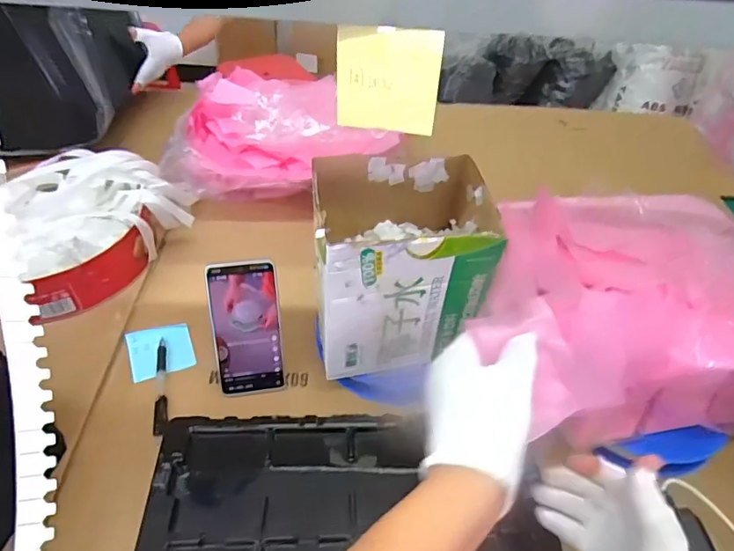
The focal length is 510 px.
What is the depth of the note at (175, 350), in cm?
65.5
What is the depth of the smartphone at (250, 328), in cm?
59.4
